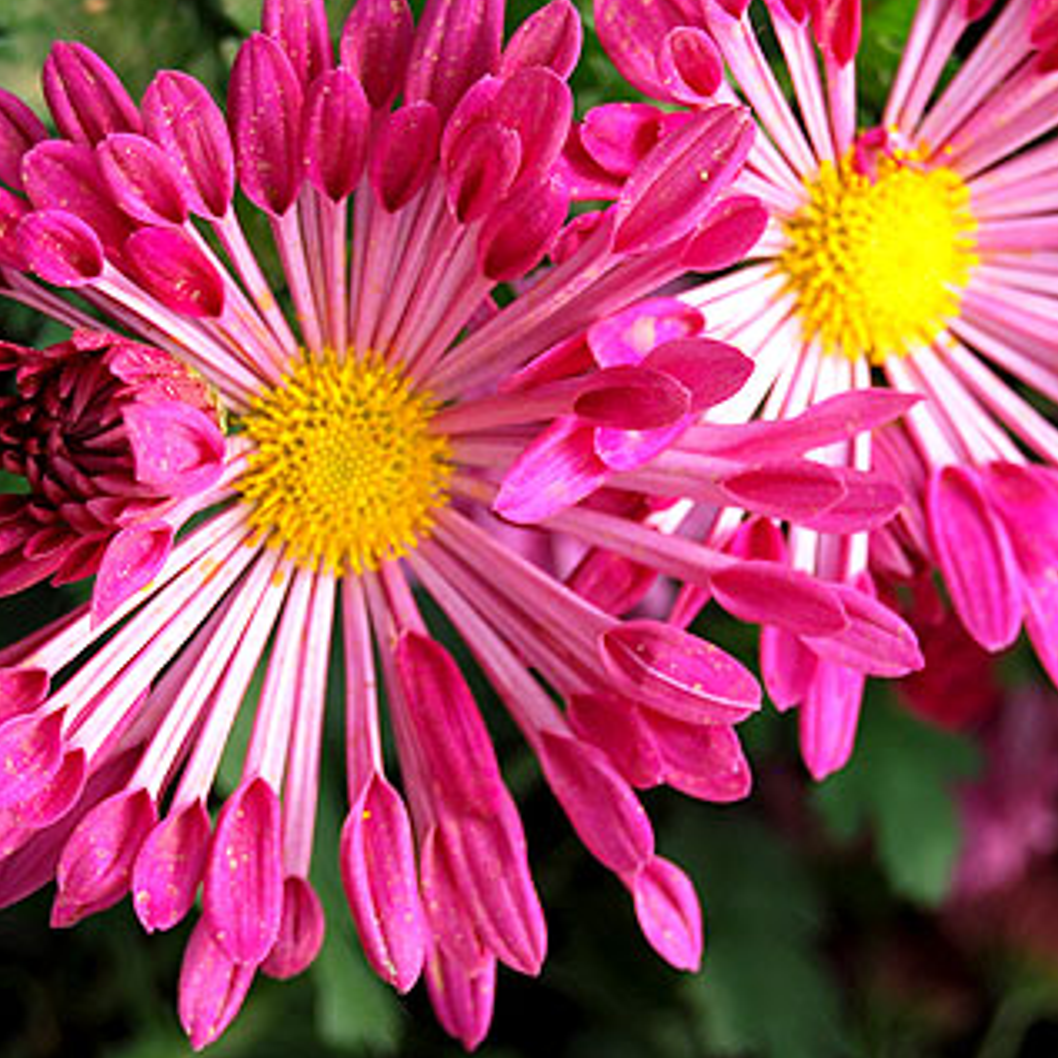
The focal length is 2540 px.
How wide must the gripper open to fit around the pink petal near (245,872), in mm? 5 mm
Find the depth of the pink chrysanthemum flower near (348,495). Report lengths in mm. 182 mm
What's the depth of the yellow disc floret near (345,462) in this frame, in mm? 181 mm
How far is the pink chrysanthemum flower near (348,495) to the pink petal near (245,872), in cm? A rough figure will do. 3 cm
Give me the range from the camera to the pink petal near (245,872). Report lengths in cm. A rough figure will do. 17 cm
